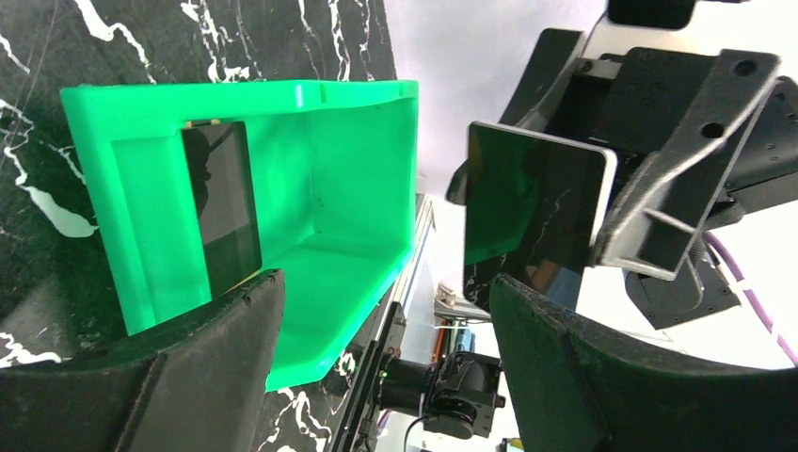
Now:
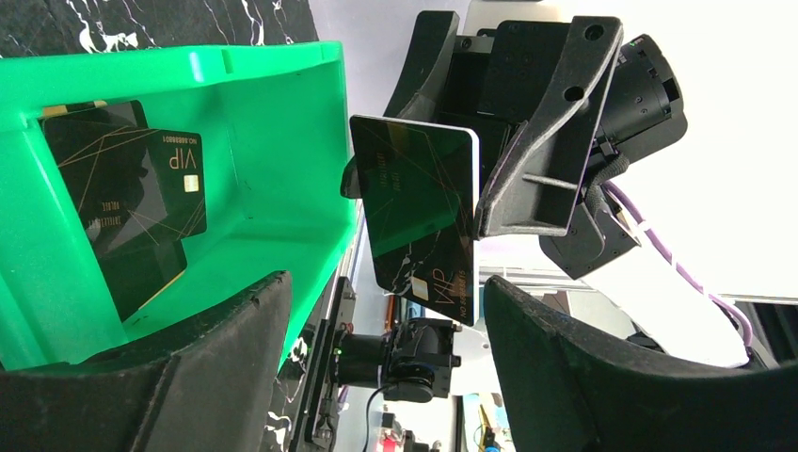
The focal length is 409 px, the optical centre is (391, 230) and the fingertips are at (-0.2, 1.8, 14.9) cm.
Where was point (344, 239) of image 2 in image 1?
[401, 261]
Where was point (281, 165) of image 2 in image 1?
[352, 186]
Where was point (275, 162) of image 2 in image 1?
[347, 183]
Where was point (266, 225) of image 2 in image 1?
[333, 240]
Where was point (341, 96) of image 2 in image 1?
[412, 128]
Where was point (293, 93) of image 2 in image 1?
[370, 124]
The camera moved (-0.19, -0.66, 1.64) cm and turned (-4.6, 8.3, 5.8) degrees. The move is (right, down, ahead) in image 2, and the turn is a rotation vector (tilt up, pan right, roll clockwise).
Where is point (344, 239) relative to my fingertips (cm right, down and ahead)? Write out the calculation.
Match in image 1: (401, 261)
Lens distortion: small
Corrected for the turn = (401, 261) rotated by (4.6, -8.3, -5.8) degrees = (343, 230)
Parallax in y = 230 - 239 = -9 px, too small to triangulate
Depth by eye ≈ 25.4 cm
Right of the camera = (x - centre x) * depth / focal length = (344 - 391) * 25.4 / 409 = -2.9 cm
Down from the camera = (y - centre y) * depth / focal length = (239 - 230) * 25.4 / 409 = 0.6 cm
Offset = (right, down, depth) - fingertips = (-2.9, 0.6, 25.4) - (-0.2, 1.8, 14.9) = (-2.7, -1.2, 10.5) cm
Between the fingers? no
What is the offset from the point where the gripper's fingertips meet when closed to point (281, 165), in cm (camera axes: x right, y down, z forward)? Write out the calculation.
Match in image 1: (352, 186)
Lens distortion: small
Corrected for the turn = (352, 186) rotated by (4.6, -8.3, -5.8) degrees = (284, 158)
Parallax in y = 158 - 165 = -7 px, too small to triangulate
Depth by eye ≈ 25.4 cm
Right of the camera = (x - centre x) * depth / focal length = (281 - 391) * 25.4 / 409 = -6.8 cm
Down from the camera = (y - centre y) * depth / focal length = (165 - 230) * 25.4 / 409 = -4.0 cm
Offset = (right, down, depth) - fingertips = (-6.8, -4.0, 25.4) - (-0.2, 1.8, 14.9) = (-6.6, -5.8, 10.5) cm
Between the fingers? no
